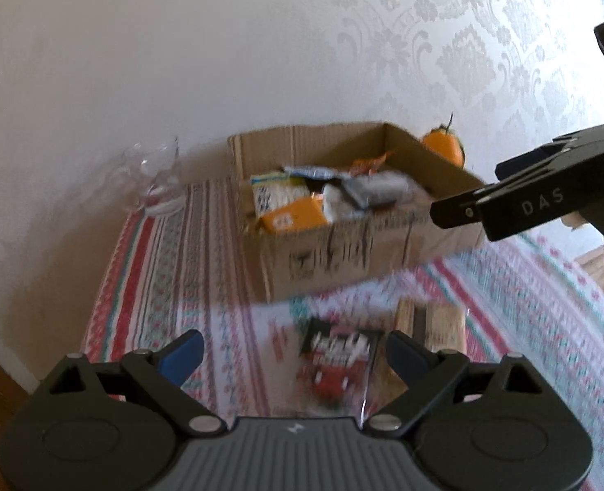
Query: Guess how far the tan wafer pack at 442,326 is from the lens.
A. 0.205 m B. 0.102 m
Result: A
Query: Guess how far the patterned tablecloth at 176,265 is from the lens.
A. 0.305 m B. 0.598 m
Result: A
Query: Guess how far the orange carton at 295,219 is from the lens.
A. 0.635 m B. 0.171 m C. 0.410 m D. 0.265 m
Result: D
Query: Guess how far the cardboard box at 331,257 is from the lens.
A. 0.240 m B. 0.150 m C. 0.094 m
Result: A
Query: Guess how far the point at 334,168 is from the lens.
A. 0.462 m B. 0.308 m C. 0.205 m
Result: A
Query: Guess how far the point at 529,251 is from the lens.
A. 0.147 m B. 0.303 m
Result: B
